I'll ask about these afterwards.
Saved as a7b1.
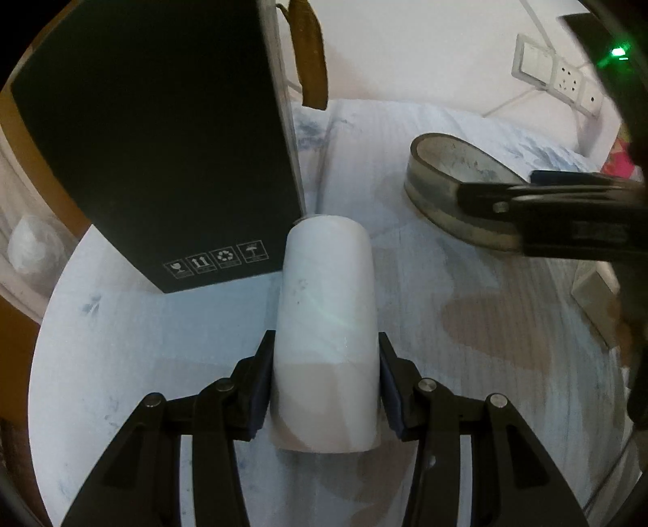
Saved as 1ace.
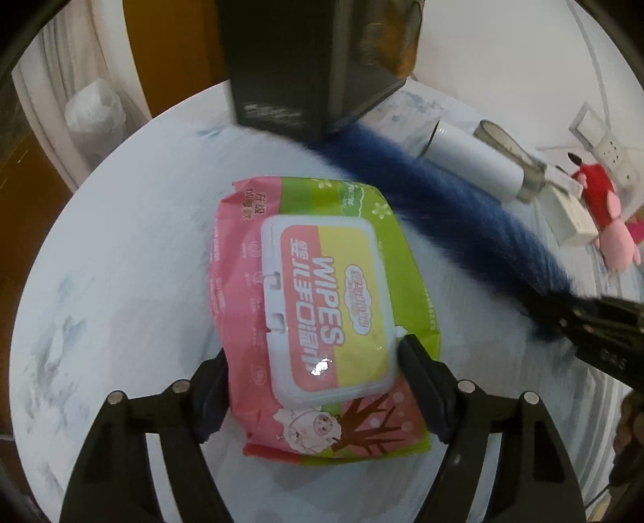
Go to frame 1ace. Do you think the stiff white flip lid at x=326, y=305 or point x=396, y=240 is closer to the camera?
the stiff white flip lid at x=326, y=305
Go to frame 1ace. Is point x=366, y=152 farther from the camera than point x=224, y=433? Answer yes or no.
yes
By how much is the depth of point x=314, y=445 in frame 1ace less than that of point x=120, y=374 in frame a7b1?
0.039 m
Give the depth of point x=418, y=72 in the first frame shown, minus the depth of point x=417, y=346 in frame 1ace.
0.165 m
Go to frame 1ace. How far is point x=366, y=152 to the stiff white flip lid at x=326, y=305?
0.149 m
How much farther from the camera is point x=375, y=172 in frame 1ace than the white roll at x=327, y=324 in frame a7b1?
0.097 m
